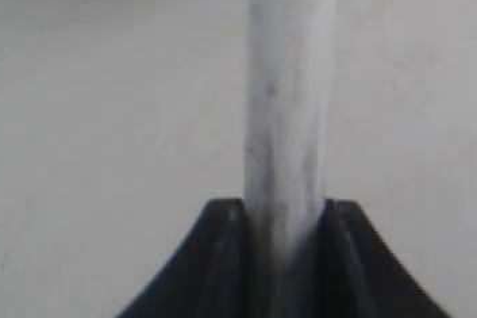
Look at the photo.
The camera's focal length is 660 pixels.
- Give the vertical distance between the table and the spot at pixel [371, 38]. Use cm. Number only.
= 0.0
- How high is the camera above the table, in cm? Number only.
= 28.8
